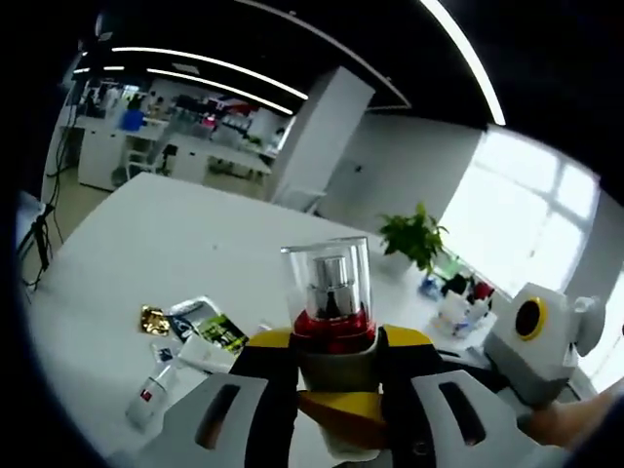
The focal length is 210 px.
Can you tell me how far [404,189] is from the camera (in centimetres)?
262.7

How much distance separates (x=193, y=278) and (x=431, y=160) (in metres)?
2.791

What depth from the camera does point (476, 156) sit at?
6.240 feet

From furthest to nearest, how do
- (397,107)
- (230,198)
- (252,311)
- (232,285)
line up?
1. (397,107)
2. (230,198)
3. (232,285)
4. (252,311)

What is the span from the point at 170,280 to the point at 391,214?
2698 millimetres

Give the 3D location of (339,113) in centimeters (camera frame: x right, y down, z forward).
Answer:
(10.0, -174.4, 246.9)

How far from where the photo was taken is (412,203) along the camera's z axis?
2513 millimetres

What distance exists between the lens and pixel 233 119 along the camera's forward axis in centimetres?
429.7

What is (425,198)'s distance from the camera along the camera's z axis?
2387mm

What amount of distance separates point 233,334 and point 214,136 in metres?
5.126

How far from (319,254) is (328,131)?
9.519 ft

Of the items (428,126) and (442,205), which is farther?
(428,126)

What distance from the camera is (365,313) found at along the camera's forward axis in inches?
3.18

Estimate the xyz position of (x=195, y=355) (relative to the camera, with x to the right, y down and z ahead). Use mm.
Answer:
(-219, 184, 238)

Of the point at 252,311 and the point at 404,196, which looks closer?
the point at 252,311

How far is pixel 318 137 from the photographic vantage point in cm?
256.4

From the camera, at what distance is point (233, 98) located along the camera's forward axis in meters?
3.948

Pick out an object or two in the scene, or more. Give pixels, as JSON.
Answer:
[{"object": "table", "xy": [146, 244]}, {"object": "tubes", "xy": [161, 385]}]
